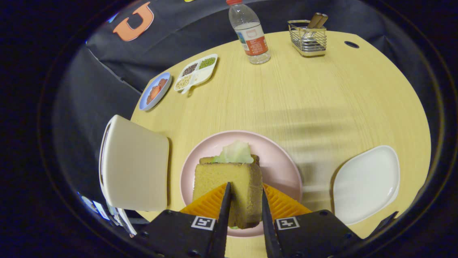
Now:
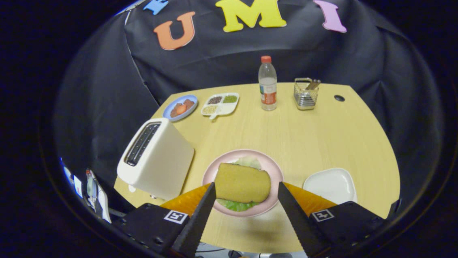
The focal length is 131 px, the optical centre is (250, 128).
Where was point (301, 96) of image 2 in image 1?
[303, 41]
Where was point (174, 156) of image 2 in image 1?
[139, 160]
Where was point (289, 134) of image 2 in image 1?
[298, 92]
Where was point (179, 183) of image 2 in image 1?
[162, 188]
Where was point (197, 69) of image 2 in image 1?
[168, 45]
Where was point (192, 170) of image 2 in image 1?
[172, 170]
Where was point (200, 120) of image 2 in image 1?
[175, 98]
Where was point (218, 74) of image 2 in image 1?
[192, 42]
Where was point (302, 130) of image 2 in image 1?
[316, 84]
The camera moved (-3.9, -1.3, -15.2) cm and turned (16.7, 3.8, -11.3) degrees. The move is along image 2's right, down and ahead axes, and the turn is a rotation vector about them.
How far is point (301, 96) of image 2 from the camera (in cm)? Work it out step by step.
Same point in image 1: (303, 41)
Lens distortion: too large to triangulate
Depth ≈ 44.0 cm
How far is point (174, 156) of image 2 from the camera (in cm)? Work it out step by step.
Same point in image 1: (139, 160)
Lens distortion: too large to triangulate
Depth ≈ 29.1 cm
